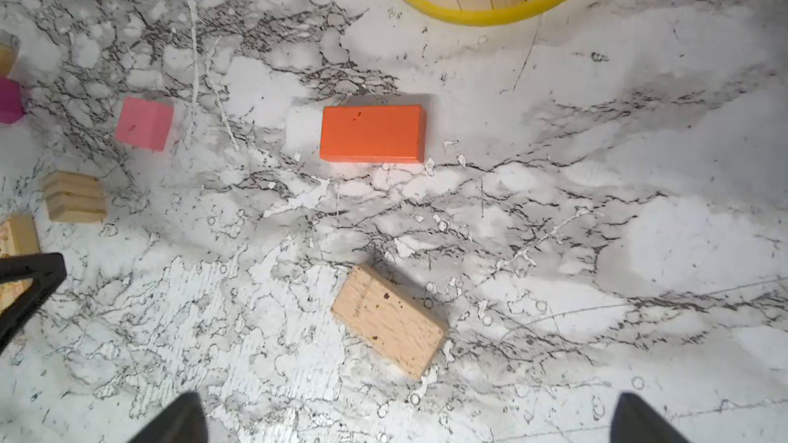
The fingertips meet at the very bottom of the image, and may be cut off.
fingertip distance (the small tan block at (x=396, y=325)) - 15.0 centimeters
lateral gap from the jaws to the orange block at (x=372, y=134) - 1.9 centimeters to the left
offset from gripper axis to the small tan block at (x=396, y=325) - 0.6 centimeters to the left; 9.4 centimeters down
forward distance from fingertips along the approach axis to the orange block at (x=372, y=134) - 17.8 centimeters
